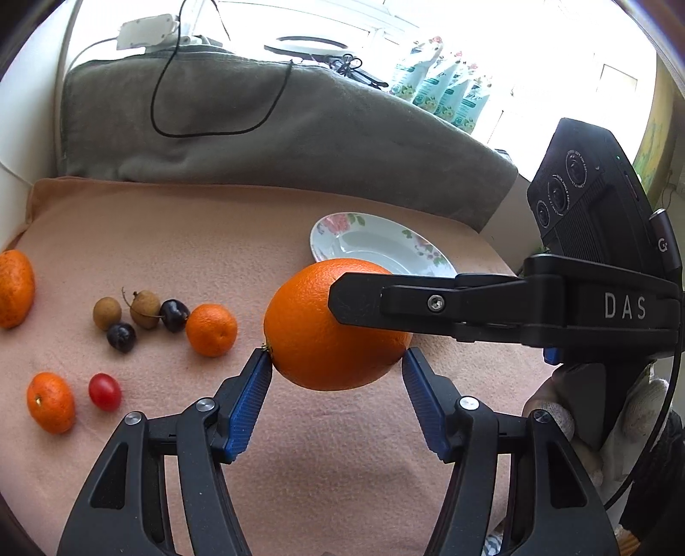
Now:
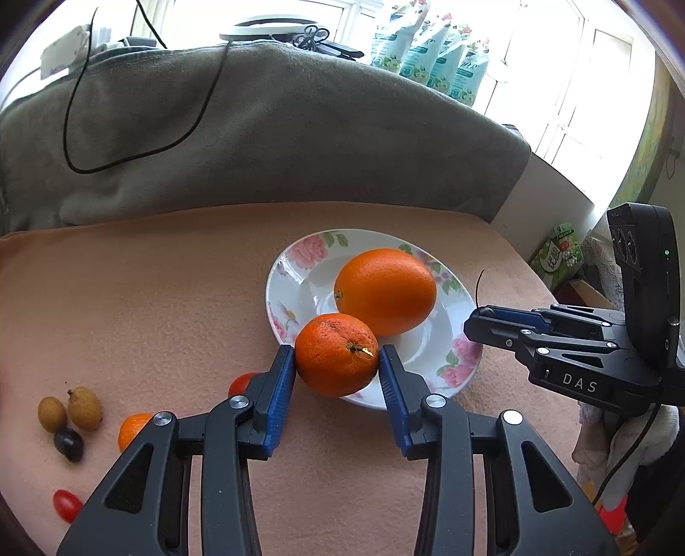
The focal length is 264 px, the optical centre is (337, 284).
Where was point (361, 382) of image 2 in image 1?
moved
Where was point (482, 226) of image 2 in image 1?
[471, 234]
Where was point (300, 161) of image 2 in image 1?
[333, 161]
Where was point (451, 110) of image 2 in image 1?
[450, 135]
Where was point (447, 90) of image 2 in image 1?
[452, 117]
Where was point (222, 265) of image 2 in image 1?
[269, 227]
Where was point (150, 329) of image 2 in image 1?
[211, 260]
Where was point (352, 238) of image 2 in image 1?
[368, 221]
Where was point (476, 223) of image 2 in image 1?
[466, 230]
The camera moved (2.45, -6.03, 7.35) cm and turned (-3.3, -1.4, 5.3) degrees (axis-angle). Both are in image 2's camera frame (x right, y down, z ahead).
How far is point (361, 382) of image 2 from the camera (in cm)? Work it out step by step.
Same point in image 1: it moved, so can't triangulate
Depth: about 10.7 cm
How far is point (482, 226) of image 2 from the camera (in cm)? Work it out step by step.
Same point in image 1: (471, 234)
Lens distortion: too large to triangulate
Depth: about 41.0 cm
